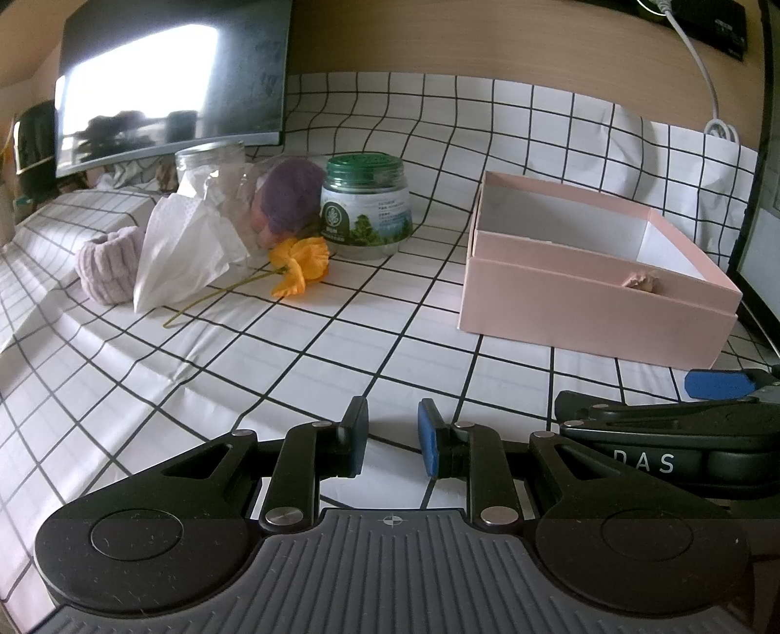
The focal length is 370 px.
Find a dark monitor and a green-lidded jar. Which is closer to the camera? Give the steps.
Dark monitor: at (155, 78), depth ~ 36.0 cm
Green-lidded jar: at (364, 203), depth ~ 27.7 cm
Comparison: 27.7 < 36.0
Closer to the camera: green-lidded jar
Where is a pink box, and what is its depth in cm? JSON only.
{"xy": [554, 251], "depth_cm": 18.4}
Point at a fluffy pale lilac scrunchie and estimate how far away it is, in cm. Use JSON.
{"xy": [107, 260], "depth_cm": 22.3}
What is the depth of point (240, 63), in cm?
31.6
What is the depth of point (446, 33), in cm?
34.2
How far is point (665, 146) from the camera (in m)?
0.300
